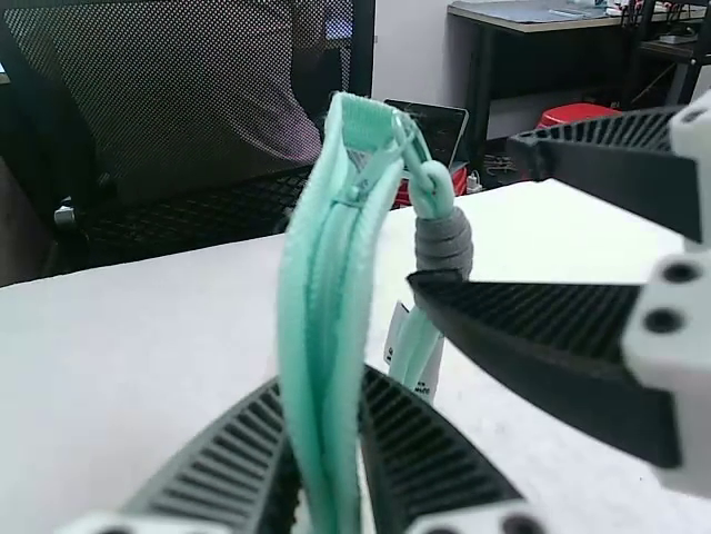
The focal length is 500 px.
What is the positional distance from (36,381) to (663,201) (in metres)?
0.385

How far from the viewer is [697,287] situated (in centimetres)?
7.7

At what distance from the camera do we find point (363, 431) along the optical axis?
102mm

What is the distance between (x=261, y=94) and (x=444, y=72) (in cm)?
171.5

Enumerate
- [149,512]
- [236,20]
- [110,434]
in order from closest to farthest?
[149,512]
[110,434]
[236,20]

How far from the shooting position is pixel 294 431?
0.310 feet

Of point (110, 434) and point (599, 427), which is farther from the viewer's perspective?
point (110, 434)

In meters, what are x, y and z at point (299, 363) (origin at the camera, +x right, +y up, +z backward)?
(-0.011, -0.018, -0.096)

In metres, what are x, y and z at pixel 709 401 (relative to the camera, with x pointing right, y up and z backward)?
(0.048, -0.018, -0.069)

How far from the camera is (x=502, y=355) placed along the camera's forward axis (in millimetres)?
99

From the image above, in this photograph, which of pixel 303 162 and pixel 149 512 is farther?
pixel 303 162

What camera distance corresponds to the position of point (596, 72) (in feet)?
7.437

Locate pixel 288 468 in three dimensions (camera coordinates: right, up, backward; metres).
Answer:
(-0.012, -0.037, -0.092)

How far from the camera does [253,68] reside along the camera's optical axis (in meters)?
0.644

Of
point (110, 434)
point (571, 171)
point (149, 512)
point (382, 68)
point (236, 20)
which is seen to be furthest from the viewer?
point (382, 68)

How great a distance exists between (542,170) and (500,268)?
0.305 meters

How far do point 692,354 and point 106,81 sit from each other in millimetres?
685

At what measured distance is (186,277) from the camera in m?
0.443

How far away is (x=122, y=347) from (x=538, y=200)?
42.1cm

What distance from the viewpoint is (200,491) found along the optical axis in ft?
0.270

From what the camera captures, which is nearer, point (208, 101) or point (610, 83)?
point (208, 101)

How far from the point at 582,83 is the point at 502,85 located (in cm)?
40.4

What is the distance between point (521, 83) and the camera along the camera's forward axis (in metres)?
2.204
